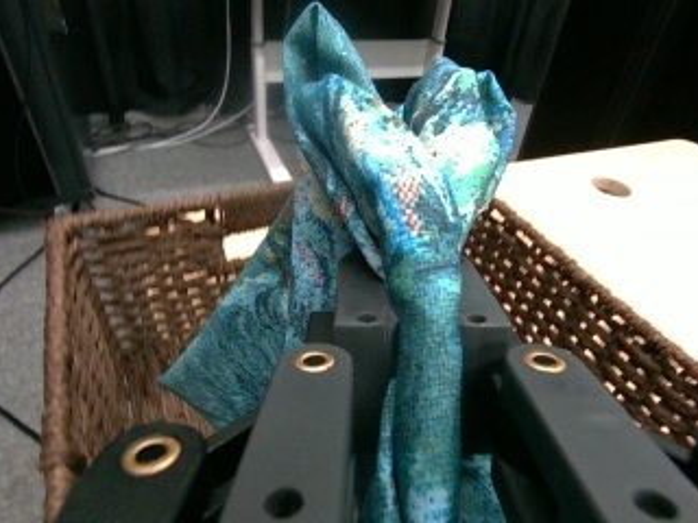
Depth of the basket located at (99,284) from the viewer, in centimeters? The depth is 28.2 cm.
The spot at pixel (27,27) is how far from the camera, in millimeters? It's roughly 1041 mm from the lens.
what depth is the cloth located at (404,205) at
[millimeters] About 87 mm.
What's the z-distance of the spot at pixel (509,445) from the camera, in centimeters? Depth: 7.2 cm.
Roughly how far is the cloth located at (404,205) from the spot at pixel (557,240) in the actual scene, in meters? They're about 0.456 m apart.
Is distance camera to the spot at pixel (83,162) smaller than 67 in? Yes.
